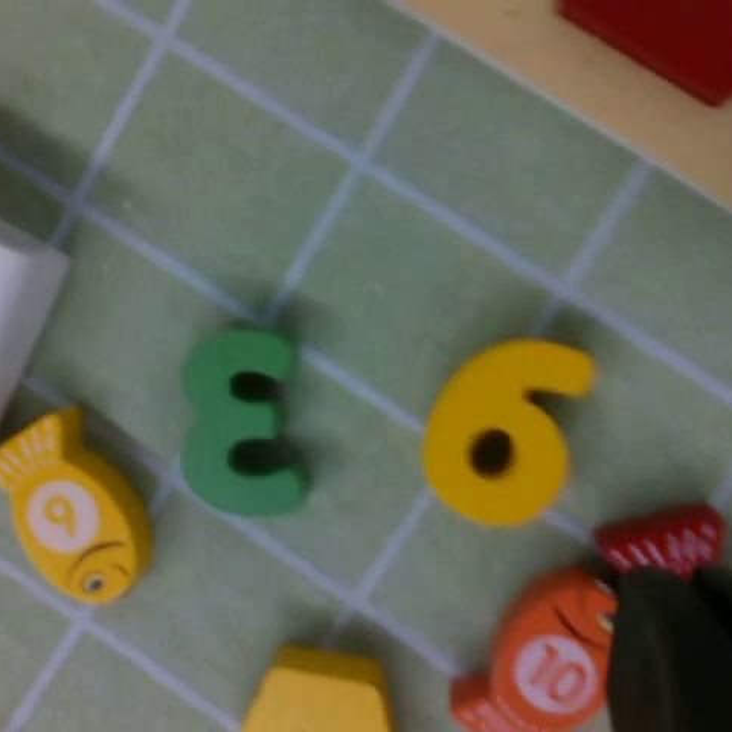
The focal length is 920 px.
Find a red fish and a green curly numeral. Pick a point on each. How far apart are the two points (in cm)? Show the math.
Red fish: pixel (658, 537), depth ≈ 18.8 cm
Green curly numeral: pixel (241, 423), depth ≈ 19.0 cm
Gap across the image ≈ 8.8 cm
Depth gap = 19.0 - 18.8 = 0.2 cm
Straight-line distance = √(gap across the image² + depth gap²) = √(8.8² + 0.2²) = 8.8 cm
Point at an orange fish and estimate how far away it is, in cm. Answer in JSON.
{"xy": [536, 671], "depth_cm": 19.2}
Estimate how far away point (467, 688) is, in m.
0.201
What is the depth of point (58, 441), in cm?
19.6
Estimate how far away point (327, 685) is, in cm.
19.9
